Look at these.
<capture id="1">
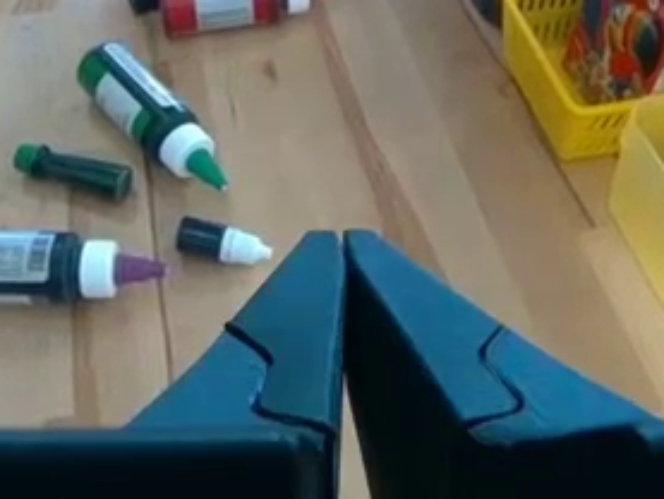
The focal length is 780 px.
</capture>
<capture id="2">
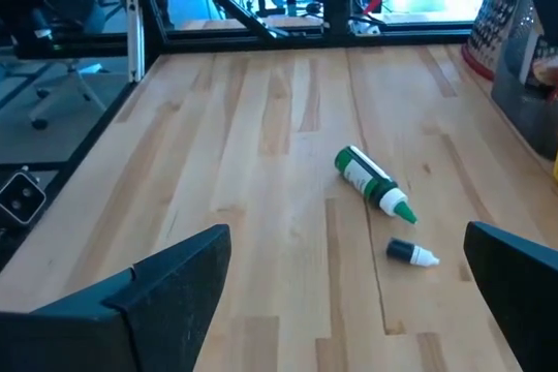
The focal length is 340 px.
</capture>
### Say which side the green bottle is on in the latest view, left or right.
Right

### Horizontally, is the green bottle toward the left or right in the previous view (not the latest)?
Left

